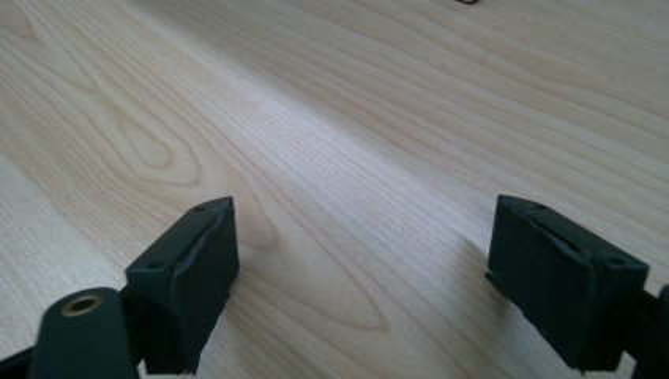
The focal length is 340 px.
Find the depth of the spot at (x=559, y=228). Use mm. 72
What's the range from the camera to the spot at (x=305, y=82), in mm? 141
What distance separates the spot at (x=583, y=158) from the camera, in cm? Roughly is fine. 12
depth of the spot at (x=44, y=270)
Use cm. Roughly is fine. 10
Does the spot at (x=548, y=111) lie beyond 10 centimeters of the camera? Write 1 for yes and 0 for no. 1
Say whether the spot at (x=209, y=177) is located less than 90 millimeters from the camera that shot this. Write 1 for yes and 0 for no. 0
